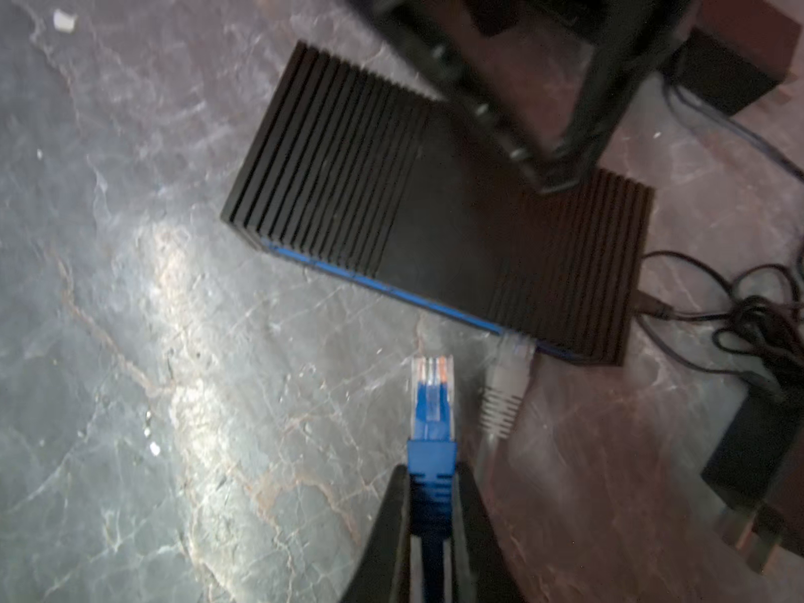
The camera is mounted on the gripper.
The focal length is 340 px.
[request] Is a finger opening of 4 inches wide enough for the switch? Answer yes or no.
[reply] Yes
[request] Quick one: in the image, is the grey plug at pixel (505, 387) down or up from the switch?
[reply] down
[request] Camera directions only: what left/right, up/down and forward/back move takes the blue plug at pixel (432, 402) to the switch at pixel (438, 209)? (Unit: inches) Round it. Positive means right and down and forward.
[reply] (0, -2, 1)
